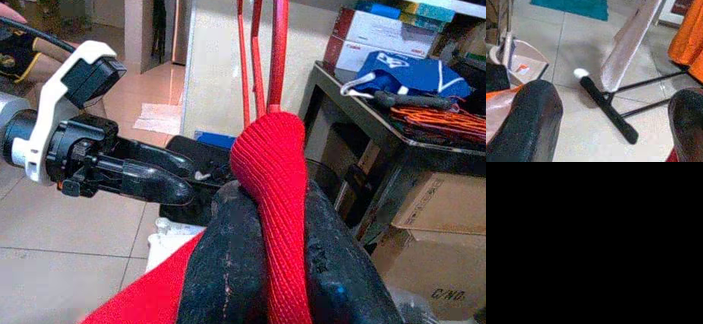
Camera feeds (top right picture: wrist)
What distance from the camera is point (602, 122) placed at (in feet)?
3.840

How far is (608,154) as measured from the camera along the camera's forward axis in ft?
3.492

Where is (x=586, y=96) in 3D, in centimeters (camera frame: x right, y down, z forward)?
(-3.6, 6.6, 125.6)

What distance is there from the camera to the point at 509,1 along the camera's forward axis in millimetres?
1109

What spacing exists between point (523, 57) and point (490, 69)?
0.273 metres

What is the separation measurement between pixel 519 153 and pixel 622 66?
3.370 ft

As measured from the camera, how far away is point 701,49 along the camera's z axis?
1.380 meters

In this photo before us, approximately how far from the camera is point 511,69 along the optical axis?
1222mm

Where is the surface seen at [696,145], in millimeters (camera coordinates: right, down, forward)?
(28, 18, 82)

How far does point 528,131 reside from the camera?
2.73 inches

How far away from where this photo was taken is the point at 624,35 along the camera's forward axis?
107.7 centimetres

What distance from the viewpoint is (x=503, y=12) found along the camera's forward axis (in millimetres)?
1243

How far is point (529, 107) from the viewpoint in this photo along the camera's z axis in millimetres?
78

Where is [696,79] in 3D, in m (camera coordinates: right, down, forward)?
(0.526, -0.006, 1.548)
